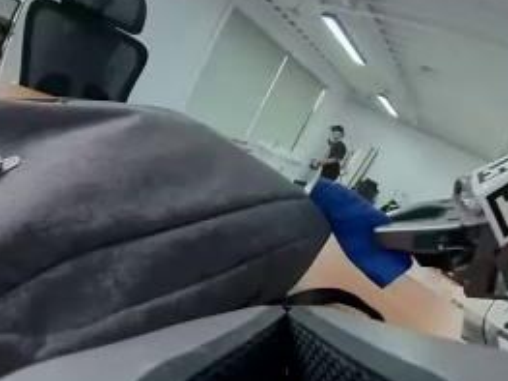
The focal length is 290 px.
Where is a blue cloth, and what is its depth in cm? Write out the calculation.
Location: (352, 219)
Edge pixels: (331, 182), (395, 278)
Size in the image = sqrt((395 - 331)^2 + (278 - 182)^2) = 115 px
Physical size: about 14.6 cm
Depth = focal length * physical size / size in the image = 290 * 14.6 / 115 = 36.8 cm
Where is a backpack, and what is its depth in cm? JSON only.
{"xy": [130, 221], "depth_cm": 16.3}
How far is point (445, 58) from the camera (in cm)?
310.4
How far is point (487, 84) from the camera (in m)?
2.99
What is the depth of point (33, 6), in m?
0.75
